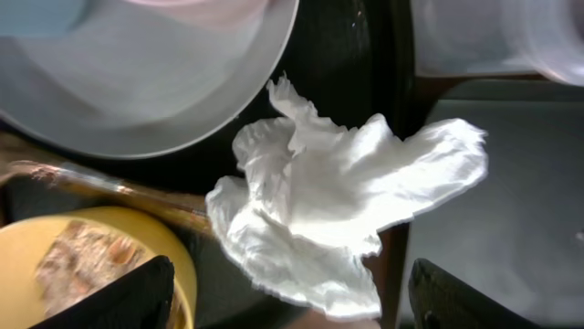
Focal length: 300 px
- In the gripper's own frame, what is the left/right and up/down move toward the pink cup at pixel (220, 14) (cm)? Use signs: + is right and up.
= (-3.9, 7.8)
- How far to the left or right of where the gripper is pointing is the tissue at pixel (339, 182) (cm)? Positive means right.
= 2.1
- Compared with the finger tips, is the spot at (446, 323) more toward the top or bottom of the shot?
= Bottom
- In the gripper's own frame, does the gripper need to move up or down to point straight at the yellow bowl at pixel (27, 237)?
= down
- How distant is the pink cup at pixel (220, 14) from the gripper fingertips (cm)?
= 14.0
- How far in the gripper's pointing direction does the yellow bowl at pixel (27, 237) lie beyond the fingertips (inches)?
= 2.1
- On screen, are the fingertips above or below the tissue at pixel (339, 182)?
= Below
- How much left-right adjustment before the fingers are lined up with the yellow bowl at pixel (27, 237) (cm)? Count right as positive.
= -13.9
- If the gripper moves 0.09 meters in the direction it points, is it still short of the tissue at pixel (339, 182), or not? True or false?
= False
